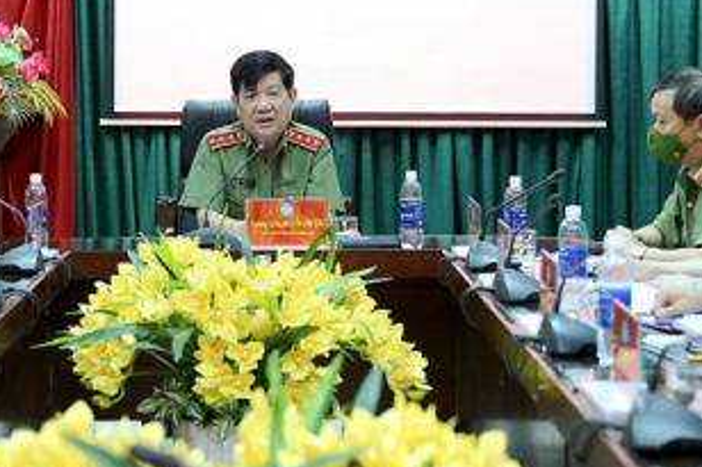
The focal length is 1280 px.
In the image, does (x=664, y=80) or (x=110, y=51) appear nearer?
(x=664, y=80)

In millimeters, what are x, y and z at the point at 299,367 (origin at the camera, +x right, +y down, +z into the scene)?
(-74, 193, 1843)

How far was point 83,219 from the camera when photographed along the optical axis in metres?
5.34

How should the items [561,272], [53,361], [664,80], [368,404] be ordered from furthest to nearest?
[664,80], [53,361], [561,272], [368,404]

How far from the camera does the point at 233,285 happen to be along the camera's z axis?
189 cm

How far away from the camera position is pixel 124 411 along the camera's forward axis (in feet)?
9.55

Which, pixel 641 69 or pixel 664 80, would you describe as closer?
pixel 664 80

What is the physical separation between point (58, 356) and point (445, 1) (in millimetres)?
2798

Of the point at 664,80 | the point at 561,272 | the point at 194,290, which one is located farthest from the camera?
the point at 664,80

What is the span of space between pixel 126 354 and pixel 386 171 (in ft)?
11.5

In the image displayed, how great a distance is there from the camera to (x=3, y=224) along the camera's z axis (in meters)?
4.95

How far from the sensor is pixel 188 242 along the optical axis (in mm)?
2024

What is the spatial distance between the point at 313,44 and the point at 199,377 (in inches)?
136

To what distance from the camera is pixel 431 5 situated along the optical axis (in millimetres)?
5211

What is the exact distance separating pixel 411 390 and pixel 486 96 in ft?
11.2

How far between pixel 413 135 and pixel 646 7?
3.51 feet

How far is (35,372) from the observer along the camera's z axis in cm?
277

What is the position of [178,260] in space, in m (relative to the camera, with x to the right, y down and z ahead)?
(-0.27, 0.04, 1.97)

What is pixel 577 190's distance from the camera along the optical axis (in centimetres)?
534

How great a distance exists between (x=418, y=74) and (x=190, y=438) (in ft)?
11.5

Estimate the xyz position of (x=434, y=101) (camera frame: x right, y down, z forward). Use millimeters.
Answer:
(342, -546, 5270)

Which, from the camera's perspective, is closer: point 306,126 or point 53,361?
point 53,361

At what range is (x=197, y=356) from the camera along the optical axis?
1838mm
